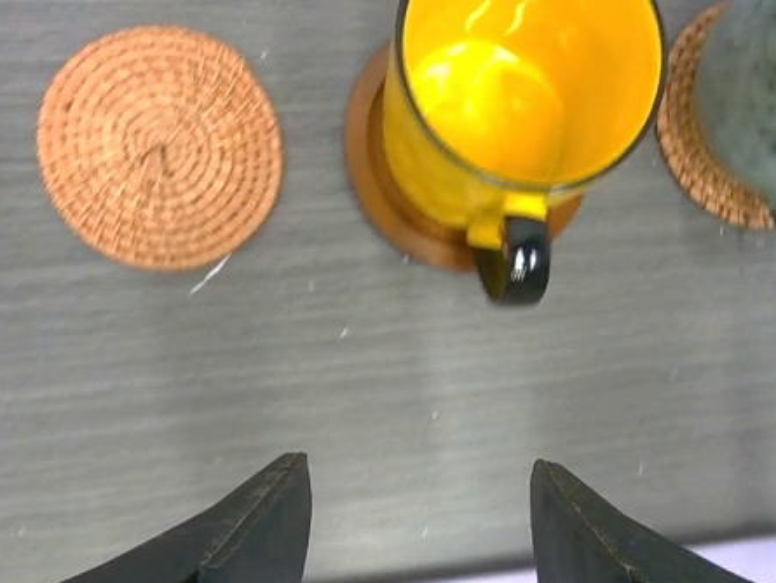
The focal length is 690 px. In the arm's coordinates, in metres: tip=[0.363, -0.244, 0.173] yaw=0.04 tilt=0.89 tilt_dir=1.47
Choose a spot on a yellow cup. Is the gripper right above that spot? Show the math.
Yellow cup: at (525, 75)
Spot straight below the gripper: (359, 432)
Gap right in the picture ≈ 0.063 m
Gap up in the picture ≈ 0.149 m
Picture right, in the arm's axes = (cos(yaw), sin(yaw)) = (cos(0.04), sin(0.04)) = (0.999, 0.040)
Picture up, in the arm's axes = (-sin(yaw), cos(yaw)) = (-0.040, 0.999)
Move = gap right · picture right + gap up · picture up = 0.063 · (0.999, 0.040) + 0.149 · (-0.040, 0.999) = (0.057, 0.151) m
Target = tip + move = (0.363, -0.244) + (0.057, 0.151) = (0.420, -0.093) m
Distance to move = √(0.057² + 0.151²) = 0.161 m
Lined up (within 0.02 m)? 0.161 ≥ 0.02, so no
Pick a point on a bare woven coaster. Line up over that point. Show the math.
Bare woven coaster: at (157, 133)
Spot straight below the gripper: (359, 432)
Gap right in the picture ≈ -0.085 m
Gap up in the picture ≈ 0.123 m
Picture right, in the arm's axes = (cos(yaw), sin(yaw)) = (cos(0.04), sin(0.04)) = (0.999, 0.040)
Picture up, in the arm's axes = (-sin(yaw), cos(yaw)) = (-0.040, 0.999)
Move = gap right · picture right + gap up · picture up = -0.085 · (0.999, 0.040) + 0.123 · (-0.040, 0.999) = (-0.090, 0.119) m
Target = tip + move = (0.363, -0.244) + (-0.090, 0.119) = (0.273, -0.125) m
Distance to move = √((-0.090)² + 0.119²) = 0.149 m
Lined up before moving (within 0.02 m)? 0.149 ≥ 0.02, so no
